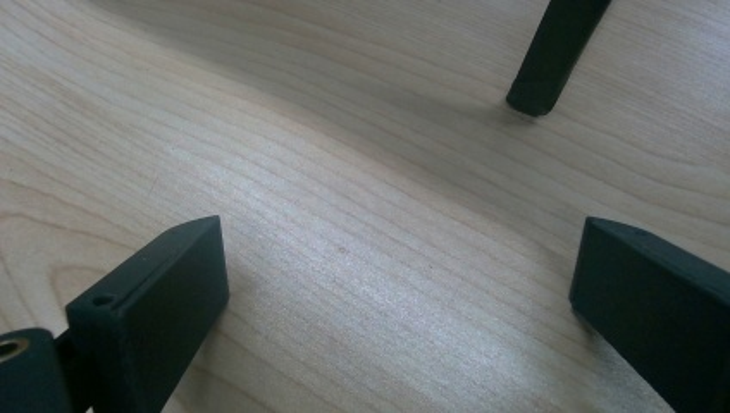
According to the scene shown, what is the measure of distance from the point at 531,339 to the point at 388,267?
0.127 feet

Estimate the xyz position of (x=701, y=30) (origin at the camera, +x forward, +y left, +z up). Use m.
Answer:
(0.146, -0.132, 0.070)

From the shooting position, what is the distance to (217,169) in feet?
0.368

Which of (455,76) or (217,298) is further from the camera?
(455,76)

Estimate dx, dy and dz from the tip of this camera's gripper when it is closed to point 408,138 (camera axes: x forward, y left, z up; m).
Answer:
(0.006, -0.005, 0.030)

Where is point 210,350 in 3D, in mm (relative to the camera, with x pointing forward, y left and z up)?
(88, 36, -34)

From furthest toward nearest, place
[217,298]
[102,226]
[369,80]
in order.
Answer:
1. [369,80]
2. [102,226]
3. [217,298]

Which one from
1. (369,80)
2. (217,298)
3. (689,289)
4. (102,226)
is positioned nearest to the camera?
(689,289)

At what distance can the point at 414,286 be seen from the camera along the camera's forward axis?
0.096 metres

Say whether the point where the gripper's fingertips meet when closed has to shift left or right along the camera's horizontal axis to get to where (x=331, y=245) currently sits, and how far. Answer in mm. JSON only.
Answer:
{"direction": "left", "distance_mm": 18}

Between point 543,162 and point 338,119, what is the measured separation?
6.6cm

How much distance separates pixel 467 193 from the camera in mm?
110

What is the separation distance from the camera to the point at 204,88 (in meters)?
0.128

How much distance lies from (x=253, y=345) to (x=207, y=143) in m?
0.064

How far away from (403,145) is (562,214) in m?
0.050

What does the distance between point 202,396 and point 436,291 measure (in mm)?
60

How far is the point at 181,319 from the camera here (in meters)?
0.067

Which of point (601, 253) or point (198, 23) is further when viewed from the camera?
point (198, 23)

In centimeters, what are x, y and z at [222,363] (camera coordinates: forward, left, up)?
(8.7, 3.3, -3.7)

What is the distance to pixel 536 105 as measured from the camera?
0.391ft

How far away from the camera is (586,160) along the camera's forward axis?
0.380ft

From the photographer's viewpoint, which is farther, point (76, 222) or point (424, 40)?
point (424, 40)

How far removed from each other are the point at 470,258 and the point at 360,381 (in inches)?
1.65

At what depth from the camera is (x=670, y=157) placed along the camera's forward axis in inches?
4.60

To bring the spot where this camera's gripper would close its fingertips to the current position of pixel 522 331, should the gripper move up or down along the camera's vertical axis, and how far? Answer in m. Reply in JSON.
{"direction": "down", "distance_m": 0.022}

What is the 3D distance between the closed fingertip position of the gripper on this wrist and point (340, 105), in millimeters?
47

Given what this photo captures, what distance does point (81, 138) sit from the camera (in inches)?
4.61
